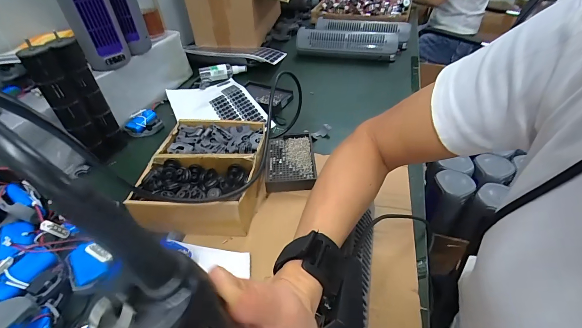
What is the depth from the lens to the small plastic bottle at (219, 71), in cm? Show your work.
Edge pixels: (199, 76), (246, 68)
Actual span across the line of sight: about 13.6 cm
Apparent span = sqrt((246 - 199)^2 + (76 - 68)^2) = 48 px
Focal length: about 290 px
Distance from the camera = focal length * actual span / apparent span = 290 * 13.6 / 48 = 82.2 cm
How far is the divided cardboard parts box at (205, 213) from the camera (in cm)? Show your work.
Edge pixels: (127, 195), (265, 195)
Actual span across the line of sight: about 22.9 cm
Apparent span = 265 - 127 = 138 px
Distance from the camera = focal length * actual span / apparent span = 290 * 22.9 / 138 = 48.1 cm
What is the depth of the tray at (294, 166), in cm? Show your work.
Edge pixels: (291, 134), (291, 191)
Actual span across the line of sight: about 10.5 cm
Apparent span = 191 - 134 = 57 px
Distance from the camera = focal length * actual span / apparent span = 290 * 10.5 / 57 = 53.4 cm
